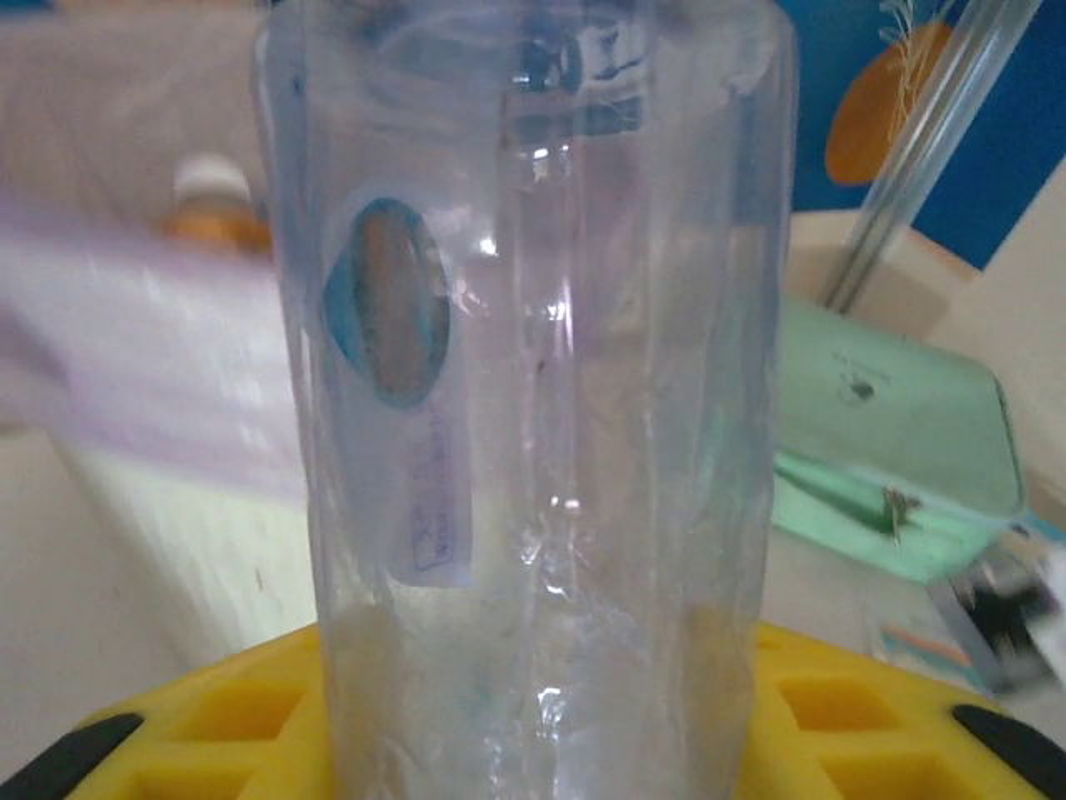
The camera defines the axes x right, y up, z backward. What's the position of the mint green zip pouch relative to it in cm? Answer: [26.1, -5.4, -46.8]
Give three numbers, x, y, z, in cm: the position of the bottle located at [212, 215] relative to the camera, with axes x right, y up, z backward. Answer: [-12.4, 7.1, -25.1]
